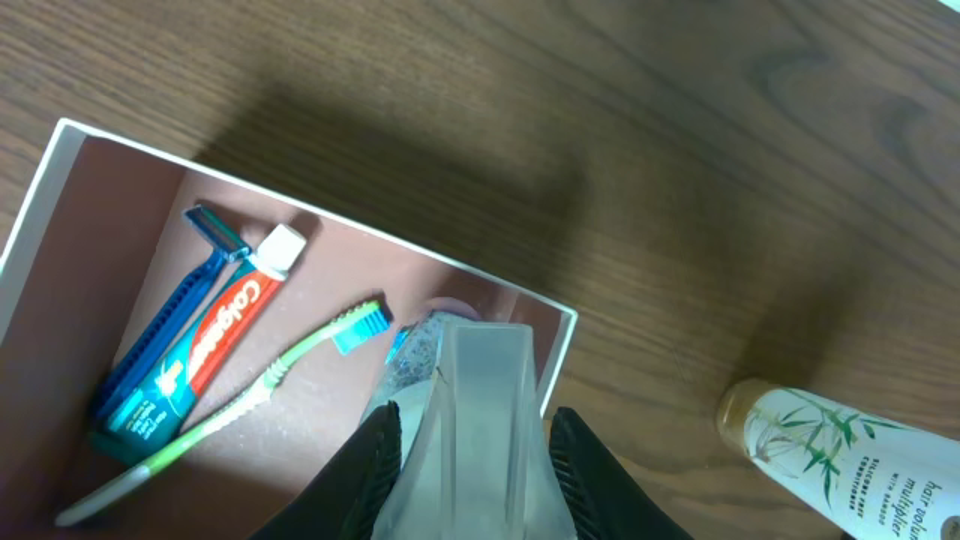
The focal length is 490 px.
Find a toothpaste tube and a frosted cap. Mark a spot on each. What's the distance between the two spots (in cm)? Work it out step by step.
Toothpaste tube: pixel (144, 422), depth ≈ 23.9 cm
Frosted cap: pixel (281, 246), depth ≈ 23.8 cm
Offset in the image plane ≈ 11.1 cm
Depth offset = 23.9 − 23.8 = 0.1 cm
Total distance = √(offset in the image plane² + depth offset²) = √(11.1² + 0.1²) = 11.1 cm
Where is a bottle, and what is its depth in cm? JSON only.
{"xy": [872, 470], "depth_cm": 19.9}
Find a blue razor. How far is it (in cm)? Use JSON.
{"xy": [231, 248], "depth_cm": 23.3}
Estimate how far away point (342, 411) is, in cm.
26.2
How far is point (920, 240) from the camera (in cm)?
30.7
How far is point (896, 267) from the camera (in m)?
0.306
